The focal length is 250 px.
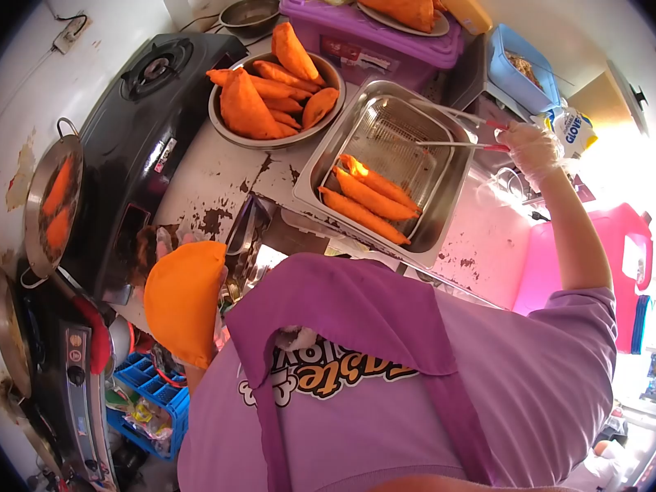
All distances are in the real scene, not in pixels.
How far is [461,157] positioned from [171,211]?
0.66 m

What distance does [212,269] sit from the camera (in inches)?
11.58

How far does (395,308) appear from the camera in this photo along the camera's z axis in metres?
0.21

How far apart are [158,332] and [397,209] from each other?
0.42 meters

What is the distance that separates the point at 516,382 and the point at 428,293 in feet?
0.40

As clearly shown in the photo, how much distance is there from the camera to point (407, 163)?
561 mm

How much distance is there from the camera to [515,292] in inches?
22.31

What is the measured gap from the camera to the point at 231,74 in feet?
1.15

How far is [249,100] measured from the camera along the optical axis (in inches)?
14.06

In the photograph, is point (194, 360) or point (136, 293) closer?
point (136, 293)

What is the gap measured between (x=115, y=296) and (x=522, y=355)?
26.98 inches

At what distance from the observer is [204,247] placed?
30.5 centimetres

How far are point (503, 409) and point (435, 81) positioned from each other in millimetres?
796

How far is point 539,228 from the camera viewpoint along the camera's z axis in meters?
0.52

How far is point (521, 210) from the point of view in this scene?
0.56m

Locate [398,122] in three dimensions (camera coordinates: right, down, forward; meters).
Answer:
(0.155, -0.278, 0.501)

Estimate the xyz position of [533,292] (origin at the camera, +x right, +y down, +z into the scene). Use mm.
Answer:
(539, 117, 488)

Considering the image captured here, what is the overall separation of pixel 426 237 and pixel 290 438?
0.44 meters

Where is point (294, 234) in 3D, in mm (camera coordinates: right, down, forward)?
(-105, -36, 793)
